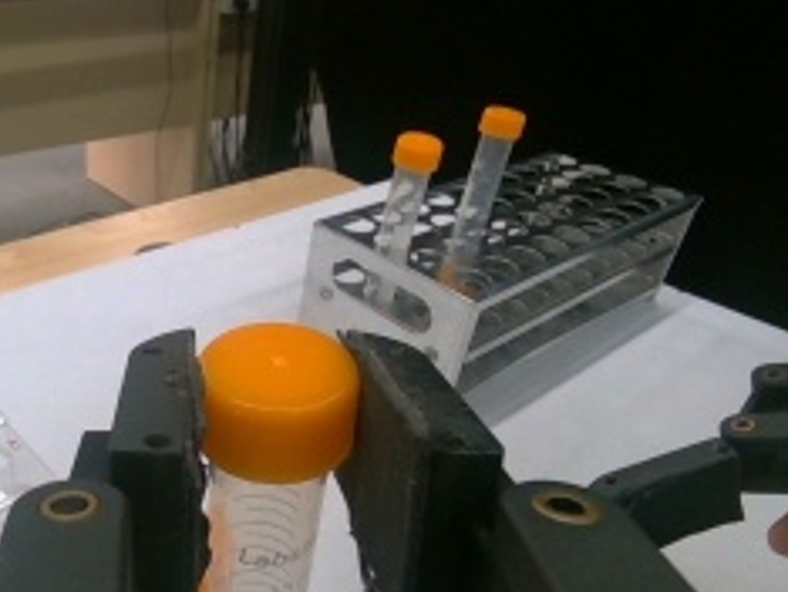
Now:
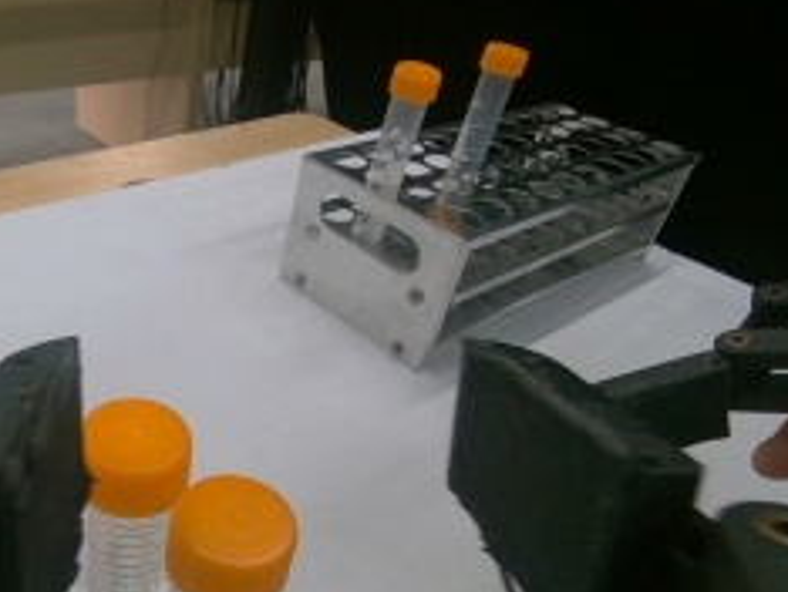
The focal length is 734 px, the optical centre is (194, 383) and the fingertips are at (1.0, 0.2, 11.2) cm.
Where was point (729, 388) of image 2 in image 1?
[738, 472]
